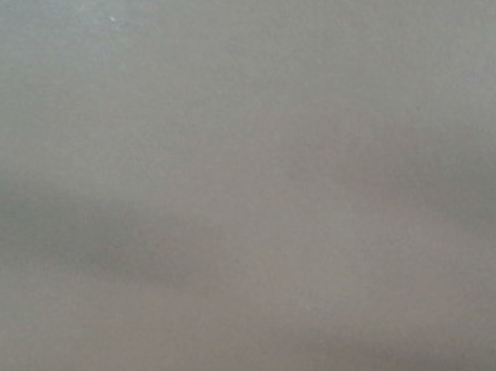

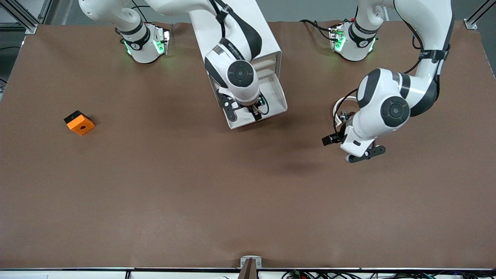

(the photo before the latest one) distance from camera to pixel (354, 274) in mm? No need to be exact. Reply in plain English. Relative to the camera, pixel (354, 274) sits at a depth of 309 mm.
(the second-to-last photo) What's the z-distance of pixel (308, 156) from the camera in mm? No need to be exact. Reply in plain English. Seen from the camera, pixel (308, 156) lies at a depth of 300 mm.
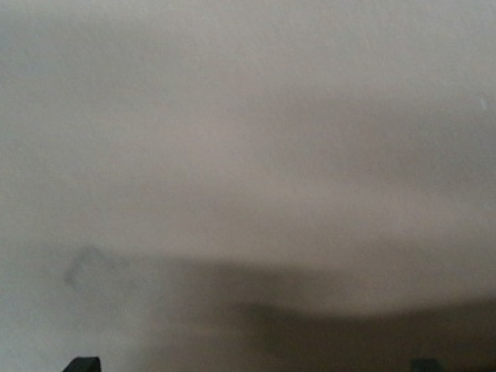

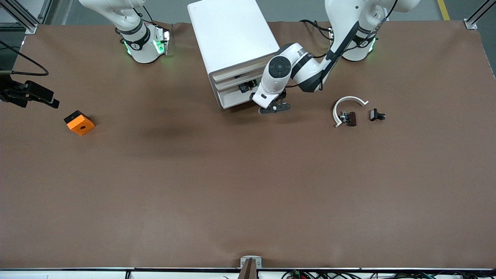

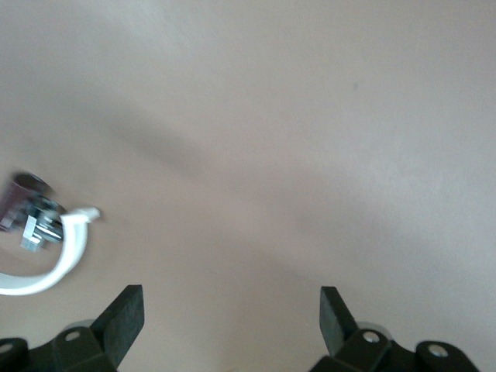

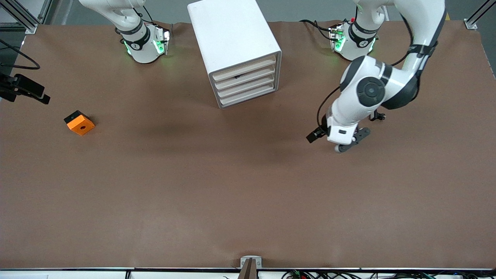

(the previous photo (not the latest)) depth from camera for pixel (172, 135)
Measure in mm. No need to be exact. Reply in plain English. Pixel (172, 135) lies at roughly 313 mm from the camera.
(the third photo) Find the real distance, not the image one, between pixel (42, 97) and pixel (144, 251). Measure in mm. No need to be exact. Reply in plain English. The real-world distance between pixel (42, 97) and pixel (144, 251) is approximately 64 mm.
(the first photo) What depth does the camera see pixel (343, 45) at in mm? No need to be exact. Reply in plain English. Pixel (343, 45) has a depth from the camera of 290 mm.
